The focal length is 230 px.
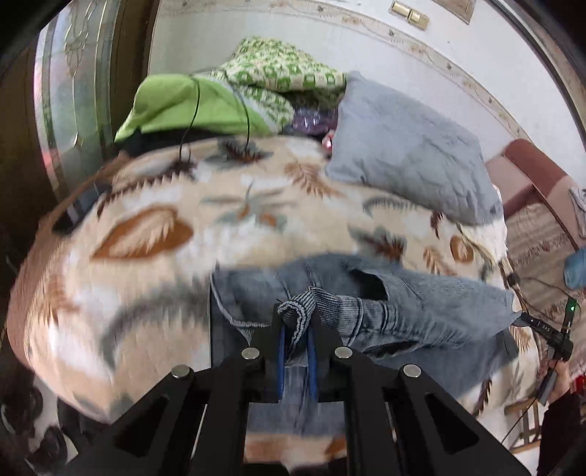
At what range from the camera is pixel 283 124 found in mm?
545

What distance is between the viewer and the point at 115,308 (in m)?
0.20

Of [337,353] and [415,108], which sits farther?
[415,108]

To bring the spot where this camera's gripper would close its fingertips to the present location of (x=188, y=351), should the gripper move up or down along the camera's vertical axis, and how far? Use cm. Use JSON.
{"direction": "down", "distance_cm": 6.9}

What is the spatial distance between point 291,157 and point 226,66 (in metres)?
0.33

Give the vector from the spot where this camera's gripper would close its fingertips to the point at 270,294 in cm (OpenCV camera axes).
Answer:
(-2.0, 0.6, 8.2)

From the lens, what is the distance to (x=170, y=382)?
58 millimetres

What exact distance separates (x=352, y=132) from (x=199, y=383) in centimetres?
61.3

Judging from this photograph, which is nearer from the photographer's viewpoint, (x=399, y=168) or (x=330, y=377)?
(x=330, y=377)

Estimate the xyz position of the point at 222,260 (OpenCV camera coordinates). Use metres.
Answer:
(-0.092, 0.012, 0.286)

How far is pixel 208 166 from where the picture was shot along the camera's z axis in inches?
17.22

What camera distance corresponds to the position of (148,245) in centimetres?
26.4

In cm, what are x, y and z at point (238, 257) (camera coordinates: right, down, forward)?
(-7.1, 0.7, 29.6)

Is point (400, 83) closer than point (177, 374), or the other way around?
point (177, 374)

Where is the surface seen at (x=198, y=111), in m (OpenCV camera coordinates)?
(-0.210, -0.316, 0.400)

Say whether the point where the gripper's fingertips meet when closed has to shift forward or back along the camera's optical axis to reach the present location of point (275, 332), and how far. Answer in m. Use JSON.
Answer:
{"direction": "back", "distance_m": 0.038}

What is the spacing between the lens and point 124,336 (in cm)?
18.5

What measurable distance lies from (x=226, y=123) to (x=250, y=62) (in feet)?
0.67

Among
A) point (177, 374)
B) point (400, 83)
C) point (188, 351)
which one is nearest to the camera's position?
point (177, 374)

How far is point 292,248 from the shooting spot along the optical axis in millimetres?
330

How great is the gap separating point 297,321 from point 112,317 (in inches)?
9.08

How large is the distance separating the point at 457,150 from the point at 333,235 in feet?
1.93

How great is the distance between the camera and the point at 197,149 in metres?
0.41

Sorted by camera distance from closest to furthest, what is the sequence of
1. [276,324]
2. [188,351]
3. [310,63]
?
[276,324] → [188,351] → [310,63]

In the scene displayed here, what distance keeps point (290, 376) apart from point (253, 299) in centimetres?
8.1

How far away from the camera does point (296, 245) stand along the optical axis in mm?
339

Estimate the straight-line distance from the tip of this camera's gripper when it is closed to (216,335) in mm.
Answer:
132
